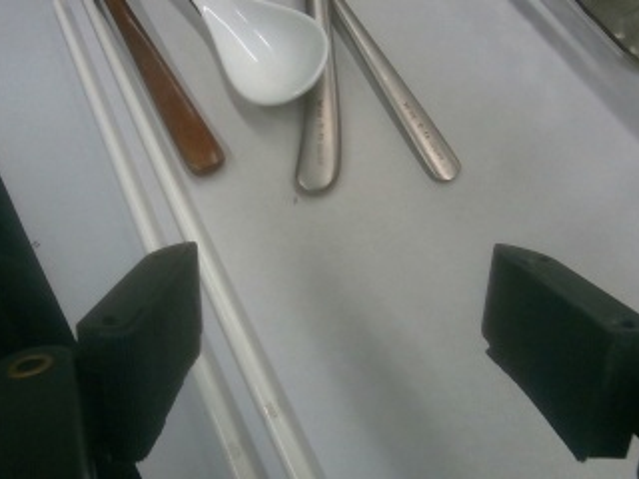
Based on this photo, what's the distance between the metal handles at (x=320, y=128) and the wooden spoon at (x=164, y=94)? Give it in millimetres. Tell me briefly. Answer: My estimate is 69 millimeters.
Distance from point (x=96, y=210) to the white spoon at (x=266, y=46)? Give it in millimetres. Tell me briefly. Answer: Estimated: 99 millimeters.
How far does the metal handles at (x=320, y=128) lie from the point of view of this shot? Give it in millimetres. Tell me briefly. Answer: Its depth is about 181 millimeters.
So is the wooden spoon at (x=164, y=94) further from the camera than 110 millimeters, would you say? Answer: yes
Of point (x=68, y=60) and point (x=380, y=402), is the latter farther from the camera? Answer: no
